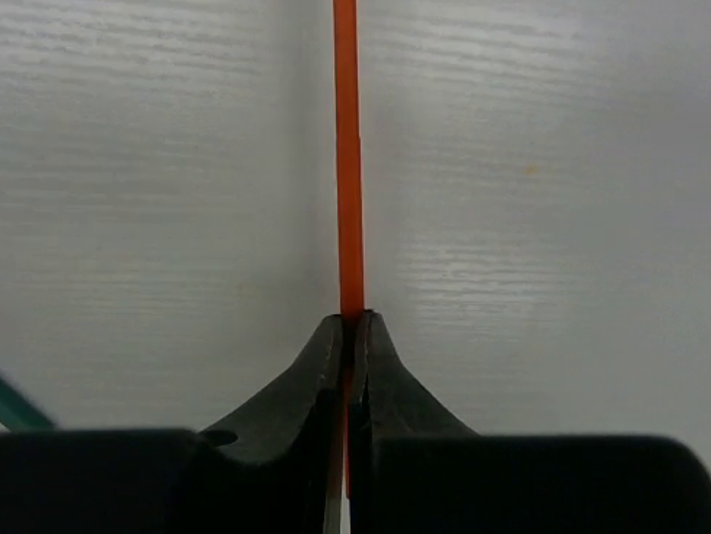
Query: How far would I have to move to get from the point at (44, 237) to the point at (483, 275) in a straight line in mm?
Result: Approx. 127 mm
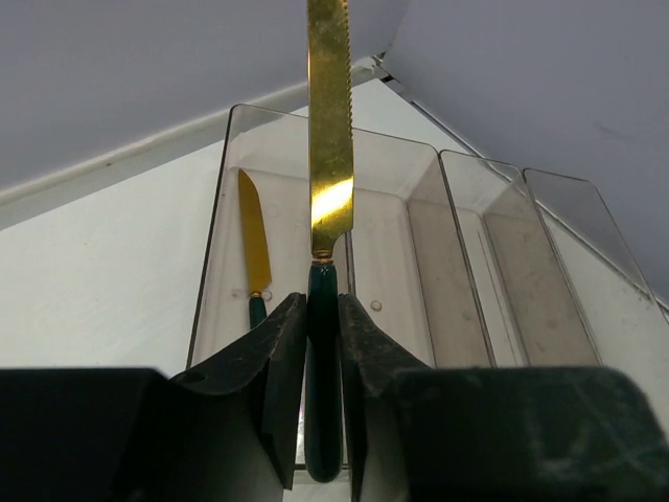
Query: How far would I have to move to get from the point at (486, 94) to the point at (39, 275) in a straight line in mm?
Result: Approx. 453 mm
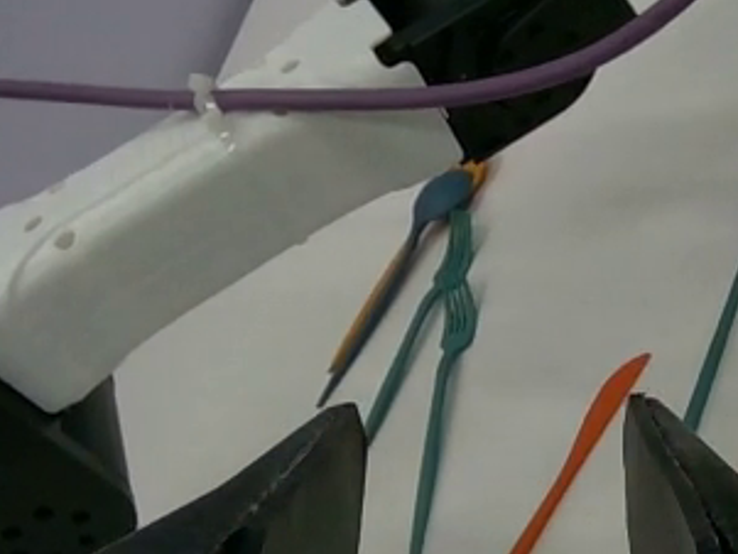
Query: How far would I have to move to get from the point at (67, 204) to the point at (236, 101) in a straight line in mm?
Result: Approx. 71 mm
